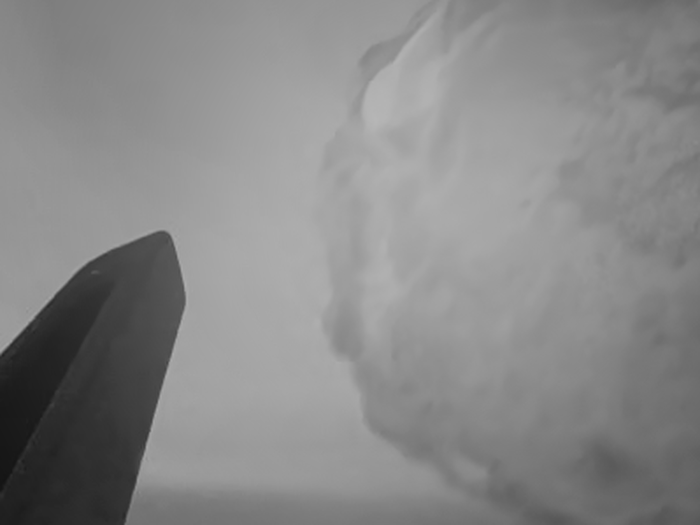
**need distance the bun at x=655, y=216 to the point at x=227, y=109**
About 81 mm

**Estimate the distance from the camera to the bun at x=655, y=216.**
About 105 mm

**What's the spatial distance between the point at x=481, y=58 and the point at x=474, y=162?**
About 10 mm

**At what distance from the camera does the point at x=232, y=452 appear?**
About 191 mm

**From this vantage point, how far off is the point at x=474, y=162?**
About 108 mm

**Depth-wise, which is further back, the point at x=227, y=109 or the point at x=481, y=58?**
The point at x=227, y=109

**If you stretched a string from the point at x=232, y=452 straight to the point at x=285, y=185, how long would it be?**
About 48 mm

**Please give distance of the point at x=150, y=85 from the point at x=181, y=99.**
About 5 mm

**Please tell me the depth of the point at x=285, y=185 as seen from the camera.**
About 170 mm

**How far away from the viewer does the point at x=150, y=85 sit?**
About 171 mm

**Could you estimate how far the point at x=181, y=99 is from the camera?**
About 171 mm

